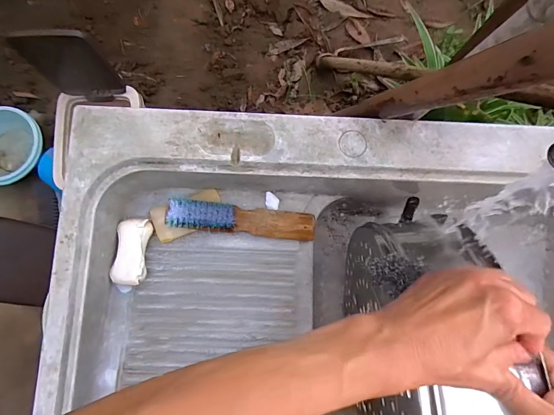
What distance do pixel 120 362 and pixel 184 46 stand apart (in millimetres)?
1305

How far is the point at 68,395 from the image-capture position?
0.404 meters

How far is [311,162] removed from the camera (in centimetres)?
45.3

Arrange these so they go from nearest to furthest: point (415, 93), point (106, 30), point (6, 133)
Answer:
1. point (415, 93)
2. point (6, 133)
3. point (106, 30)

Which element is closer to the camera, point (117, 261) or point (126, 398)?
point (126, 398)

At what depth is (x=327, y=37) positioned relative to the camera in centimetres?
148.5

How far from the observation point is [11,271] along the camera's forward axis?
0.766 m

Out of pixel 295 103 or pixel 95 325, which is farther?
pixel 295 103

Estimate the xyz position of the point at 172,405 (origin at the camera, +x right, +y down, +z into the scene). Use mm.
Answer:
(-58, 110, 197)

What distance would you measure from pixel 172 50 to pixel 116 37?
0.800ft

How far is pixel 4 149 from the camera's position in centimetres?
127.0

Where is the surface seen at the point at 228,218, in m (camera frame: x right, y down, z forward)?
(-0.067, 0.015, 0.493)

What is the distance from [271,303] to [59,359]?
0.856 feet

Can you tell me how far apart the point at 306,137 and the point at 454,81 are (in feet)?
0.684

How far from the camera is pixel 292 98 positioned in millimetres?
1407

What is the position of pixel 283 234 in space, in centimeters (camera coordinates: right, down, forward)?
(1.0, 4.0, 52.0)

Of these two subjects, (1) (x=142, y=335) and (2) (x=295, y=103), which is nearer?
(1) (x=142, y=335)

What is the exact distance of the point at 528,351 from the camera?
0.870 ft

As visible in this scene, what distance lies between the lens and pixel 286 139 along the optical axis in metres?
0.455

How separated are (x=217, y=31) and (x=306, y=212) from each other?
119.8 cm

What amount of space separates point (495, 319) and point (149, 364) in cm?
40.9

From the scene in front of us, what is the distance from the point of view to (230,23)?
1473mm

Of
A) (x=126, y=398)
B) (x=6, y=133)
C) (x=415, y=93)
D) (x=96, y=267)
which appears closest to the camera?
(x=126, y=398)
